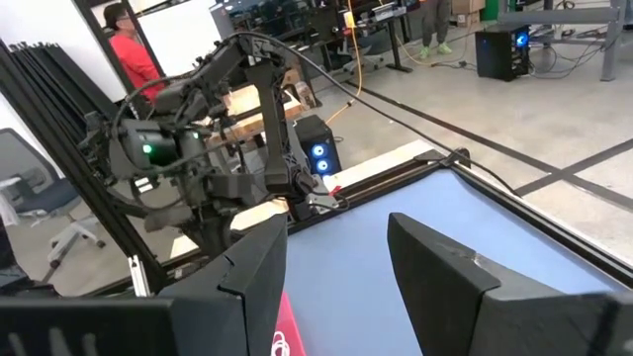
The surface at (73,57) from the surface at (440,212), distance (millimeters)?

Approximately 4346 millimeters.

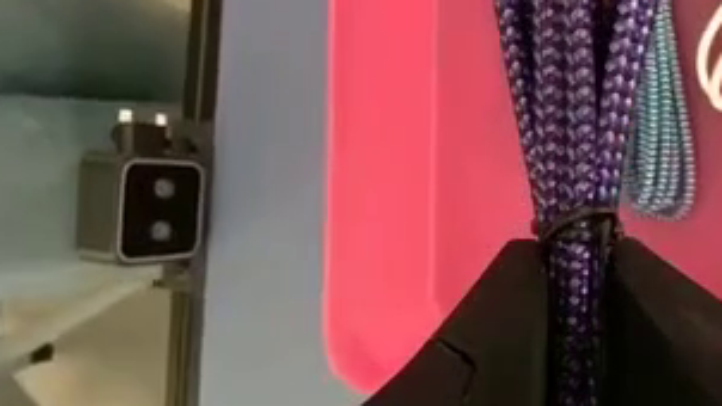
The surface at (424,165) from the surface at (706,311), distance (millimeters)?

Approximately 244 millimeters.

